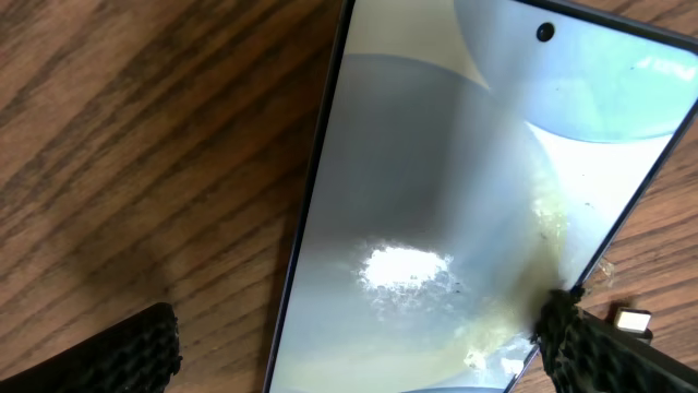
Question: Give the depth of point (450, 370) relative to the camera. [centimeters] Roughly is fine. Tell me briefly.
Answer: Looking through the camera, point (450, 370) is about 10cm away.

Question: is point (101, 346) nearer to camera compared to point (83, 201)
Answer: yes

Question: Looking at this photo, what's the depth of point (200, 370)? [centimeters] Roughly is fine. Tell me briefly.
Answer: Point (200, 370) is at a depth of 12cm.

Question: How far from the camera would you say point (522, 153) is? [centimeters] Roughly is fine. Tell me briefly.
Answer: The camera's distance to point (522, 153) comes out to 8cm.

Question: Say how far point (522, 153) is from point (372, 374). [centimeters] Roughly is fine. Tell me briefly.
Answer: The real-world distance between point (522, 153) and point (372, 374) is approximately 7cm.

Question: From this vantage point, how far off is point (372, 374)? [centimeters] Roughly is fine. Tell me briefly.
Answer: Point (372, 374) sits 10cm from the camera.

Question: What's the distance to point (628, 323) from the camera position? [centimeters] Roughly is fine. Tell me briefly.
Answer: The camera's distance to point (628, 323) comes out to 10cm.

